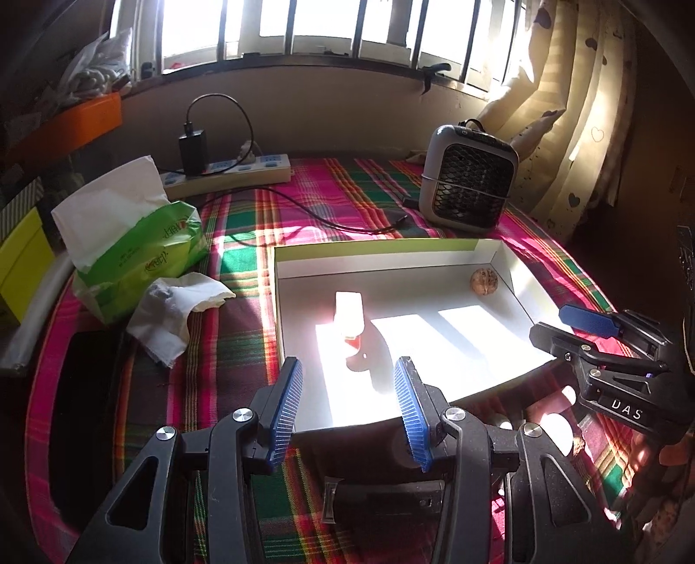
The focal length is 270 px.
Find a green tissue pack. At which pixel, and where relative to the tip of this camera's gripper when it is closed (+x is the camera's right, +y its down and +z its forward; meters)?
(138,251), offset (-0.186, -0.074, 0.054)

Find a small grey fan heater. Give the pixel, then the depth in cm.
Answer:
(467, 190), 28.3 cm

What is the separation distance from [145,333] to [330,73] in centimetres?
55.0

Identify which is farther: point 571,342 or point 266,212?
point 266,212

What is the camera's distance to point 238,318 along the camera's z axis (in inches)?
7.83

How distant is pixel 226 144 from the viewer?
443mm

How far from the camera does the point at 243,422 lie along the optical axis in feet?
0.239

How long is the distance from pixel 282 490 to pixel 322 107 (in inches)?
23.51

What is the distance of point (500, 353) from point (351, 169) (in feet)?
1.288

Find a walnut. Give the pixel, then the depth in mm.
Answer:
(484,282), 230 mm

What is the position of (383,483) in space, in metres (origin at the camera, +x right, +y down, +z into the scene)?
(0.020, 0.103, 0.119)

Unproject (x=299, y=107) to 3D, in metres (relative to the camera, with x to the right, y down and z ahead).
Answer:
(-0.096, -0.380, 0.439)

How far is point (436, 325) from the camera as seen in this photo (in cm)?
21.2

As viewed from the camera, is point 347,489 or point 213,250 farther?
point 213,250

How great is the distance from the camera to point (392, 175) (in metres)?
0.447

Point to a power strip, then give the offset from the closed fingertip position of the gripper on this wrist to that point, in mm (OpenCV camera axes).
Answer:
[230, 174], offset (-172, -215, 213)

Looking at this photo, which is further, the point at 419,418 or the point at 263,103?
the point at 263,103

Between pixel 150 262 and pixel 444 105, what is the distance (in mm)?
665

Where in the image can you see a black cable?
(338, 226)

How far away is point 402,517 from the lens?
0.099 metres

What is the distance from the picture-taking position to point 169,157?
41.4 cm

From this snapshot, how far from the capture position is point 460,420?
0.072 metres
